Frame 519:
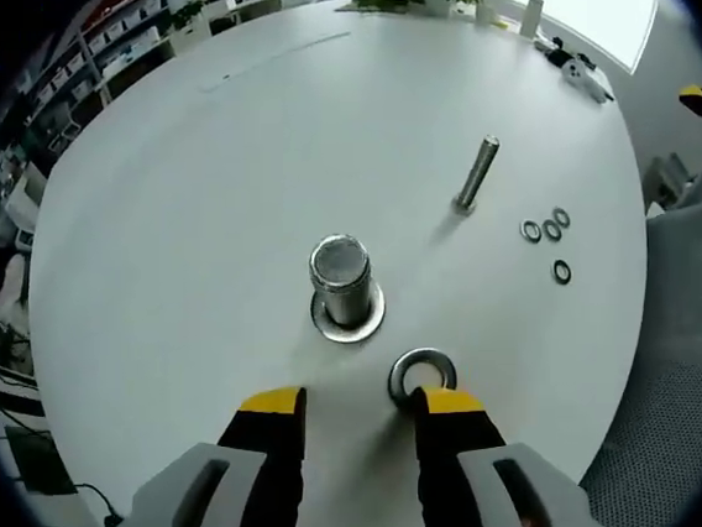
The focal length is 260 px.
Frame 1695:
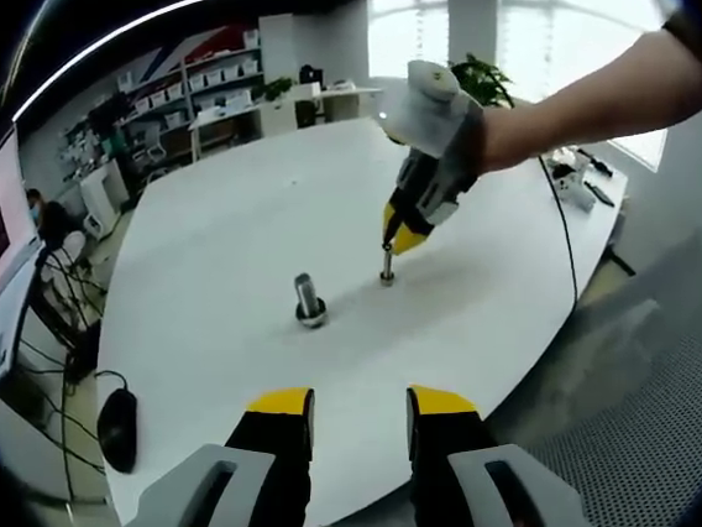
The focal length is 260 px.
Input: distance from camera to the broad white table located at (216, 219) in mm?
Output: about 502 mm
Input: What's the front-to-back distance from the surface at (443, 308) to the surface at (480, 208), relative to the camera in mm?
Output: about 170 mm
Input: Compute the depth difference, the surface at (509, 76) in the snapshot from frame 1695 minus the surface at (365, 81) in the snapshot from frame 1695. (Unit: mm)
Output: about -1797 mm
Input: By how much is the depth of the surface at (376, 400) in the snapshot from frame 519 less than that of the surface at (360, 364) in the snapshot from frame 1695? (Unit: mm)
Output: 137 mm
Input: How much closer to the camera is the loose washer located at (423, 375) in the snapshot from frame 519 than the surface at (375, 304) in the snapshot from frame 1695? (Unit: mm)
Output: 189 mm
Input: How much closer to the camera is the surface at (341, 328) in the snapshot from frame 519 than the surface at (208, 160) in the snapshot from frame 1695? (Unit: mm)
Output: 758 mm
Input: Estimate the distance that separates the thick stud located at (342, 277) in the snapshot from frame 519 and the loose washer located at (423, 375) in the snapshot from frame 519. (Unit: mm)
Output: about 81 mm
